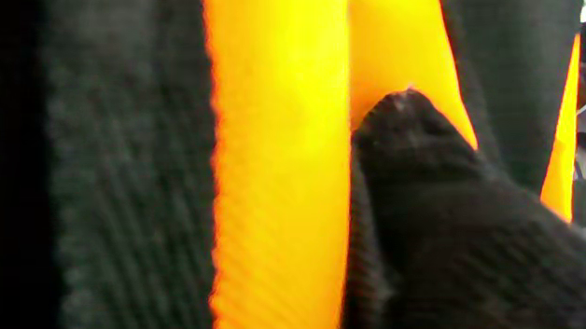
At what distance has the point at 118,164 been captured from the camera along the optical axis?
0.160ft

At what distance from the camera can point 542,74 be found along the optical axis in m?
0.151

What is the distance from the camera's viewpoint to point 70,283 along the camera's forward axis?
0.154 ft

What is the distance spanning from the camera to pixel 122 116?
4.9 cm

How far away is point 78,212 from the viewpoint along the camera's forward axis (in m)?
0.047

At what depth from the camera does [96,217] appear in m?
0.048

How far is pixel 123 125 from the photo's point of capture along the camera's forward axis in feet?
0.161

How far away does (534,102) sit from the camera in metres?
0.150

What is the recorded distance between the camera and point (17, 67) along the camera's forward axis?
0.046 meters
